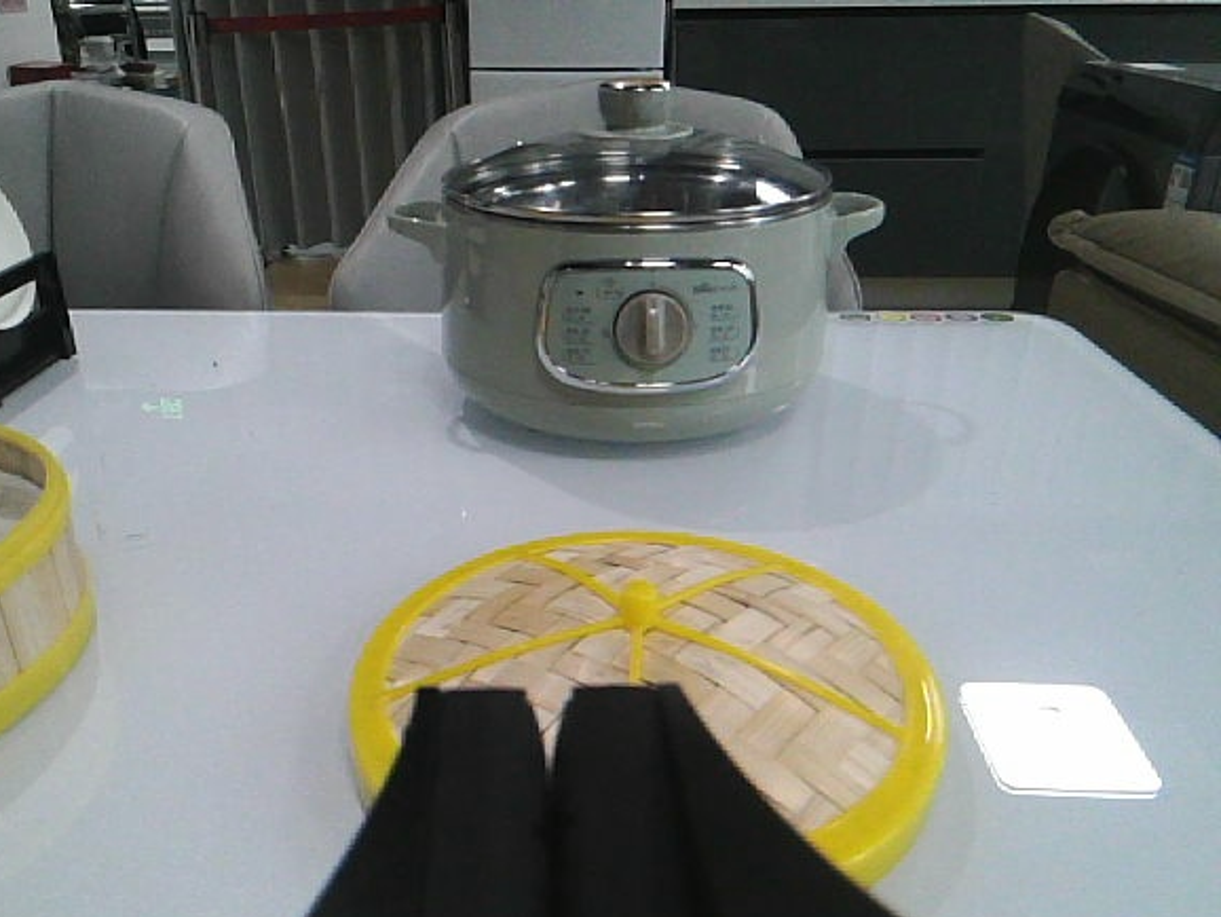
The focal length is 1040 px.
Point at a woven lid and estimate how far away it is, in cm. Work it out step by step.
Position in the image: (810, 685)
Edges: (375, 636), (943, 737)
Apparent span = √((943 − 375)² + (737 − 636)²) = 577 px
Physical span ≈ 21.3 cm
Distance from the camera = focal length × physical span ÷ apparent span = 1040 × 21.3 ÷ 577 = 38.4 cm
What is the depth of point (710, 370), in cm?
57.2
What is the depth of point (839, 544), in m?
0.520
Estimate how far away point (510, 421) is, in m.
0.667
